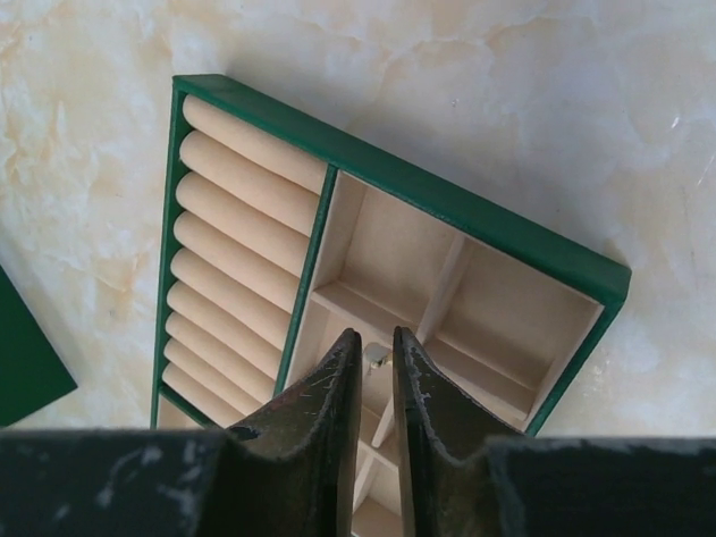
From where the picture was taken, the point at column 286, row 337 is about 7.1 in away.
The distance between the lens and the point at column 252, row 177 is 6.7 in.
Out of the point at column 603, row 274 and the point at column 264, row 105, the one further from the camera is the point at column 264, row 105.
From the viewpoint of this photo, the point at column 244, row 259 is 7.3 in away.
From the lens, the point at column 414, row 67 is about 5.8 in away.
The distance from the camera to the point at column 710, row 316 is 4.9 in.
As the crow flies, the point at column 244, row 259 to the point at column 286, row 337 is 1.3 in.
